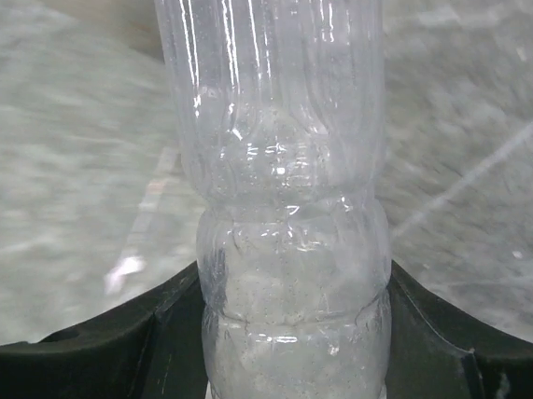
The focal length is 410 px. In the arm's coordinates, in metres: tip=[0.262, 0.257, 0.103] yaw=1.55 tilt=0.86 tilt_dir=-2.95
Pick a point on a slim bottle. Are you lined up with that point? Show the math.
Slim bottle: pixel (273, 50)
Where the gripper would land if lowered straight down: (299, 262)
Error right in the image ~ 0.004 m
Error up in the image ~ 0.064 m
Image right, in the arm's axes = (cos(yaw), sin(yaw)) = (cos(1.55), sin(1.55)) = (0.021, 1.000)
Image up, in the arm's axes = (-sin(yaw), cos(yaw)) = (-1.000, 0.021)
Move = error right * image right + error up * image up = 0.004 * (0.021, 1.000) + 0.064 * (-1.000, 0.021) = (-0.064, 0.005) m
Target = tip + move = (0.262, 0.257) + (-0.064, 0.005) = (0.198, 0.262) m
Distance to move = sqrt((-0.064)**2 + 0.005**2) = 0.064 m
Lined up (within 0.02 m)? 0.064 >= 0.02, so no
